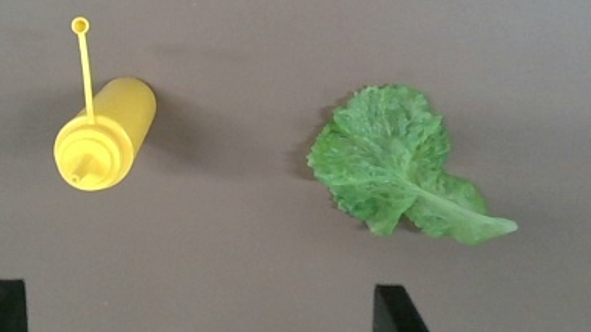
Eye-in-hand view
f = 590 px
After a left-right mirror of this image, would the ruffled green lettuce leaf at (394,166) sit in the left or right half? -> Left.
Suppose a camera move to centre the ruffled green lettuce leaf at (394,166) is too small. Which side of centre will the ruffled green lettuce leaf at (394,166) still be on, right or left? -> Right.
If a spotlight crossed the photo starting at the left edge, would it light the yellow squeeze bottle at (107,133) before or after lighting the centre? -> Before.
